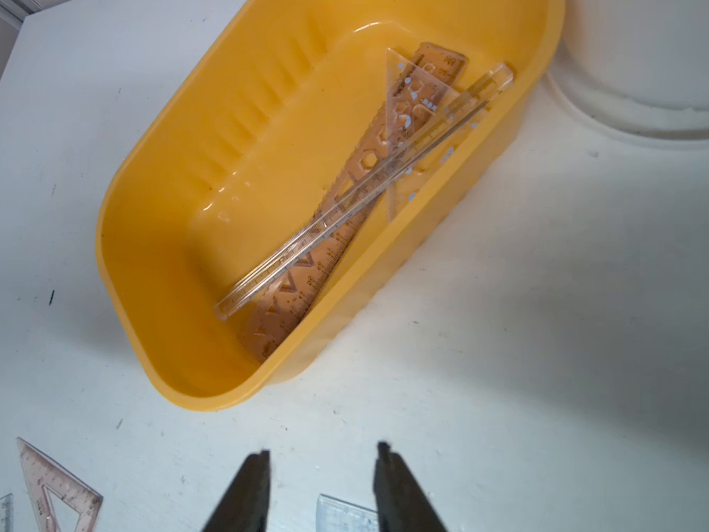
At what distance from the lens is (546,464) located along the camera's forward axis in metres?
0.163

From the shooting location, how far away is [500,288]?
186 mm

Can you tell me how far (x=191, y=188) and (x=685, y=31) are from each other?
0.260m

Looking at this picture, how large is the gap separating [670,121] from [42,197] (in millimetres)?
497

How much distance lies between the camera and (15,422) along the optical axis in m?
0.271

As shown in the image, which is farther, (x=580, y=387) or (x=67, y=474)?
(x=67, y=474)

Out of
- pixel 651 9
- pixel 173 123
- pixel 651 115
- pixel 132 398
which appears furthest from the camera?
pixel 132 398

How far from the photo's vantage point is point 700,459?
0.151m

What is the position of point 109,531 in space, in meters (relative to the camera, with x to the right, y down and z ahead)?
(-0.162, 0.163, 0.217)

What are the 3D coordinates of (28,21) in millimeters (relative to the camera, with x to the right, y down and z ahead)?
(-465, -325, 461)

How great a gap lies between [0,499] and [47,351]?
0.109m

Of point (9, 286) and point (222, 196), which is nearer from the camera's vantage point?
point (222, 196)

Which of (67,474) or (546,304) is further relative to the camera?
(67,474)

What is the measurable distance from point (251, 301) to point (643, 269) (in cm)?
20.0

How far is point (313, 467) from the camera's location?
19.0cm

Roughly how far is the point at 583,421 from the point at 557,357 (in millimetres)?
25

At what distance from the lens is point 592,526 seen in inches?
6.06

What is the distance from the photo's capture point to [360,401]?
0.626 ft

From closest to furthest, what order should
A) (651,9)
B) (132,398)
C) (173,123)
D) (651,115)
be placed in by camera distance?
(651,9)
(651,115)
(173,123)
(132,398)

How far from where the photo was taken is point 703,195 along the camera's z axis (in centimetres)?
17.2

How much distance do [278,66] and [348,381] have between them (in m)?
0.192

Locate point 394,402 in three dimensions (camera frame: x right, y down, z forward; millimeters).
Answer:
(19, 65, 186)

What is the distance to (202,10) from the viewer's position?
1.058ft
